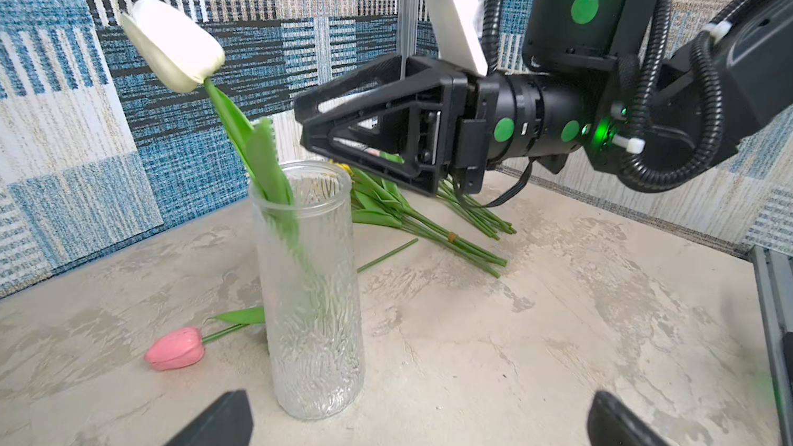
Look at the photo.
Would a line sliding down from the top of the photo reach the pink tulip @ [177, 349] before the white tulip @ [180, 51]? no
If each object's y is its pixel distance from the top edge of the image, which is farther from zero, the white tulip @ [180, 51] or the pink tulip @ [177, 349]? the pink tulip
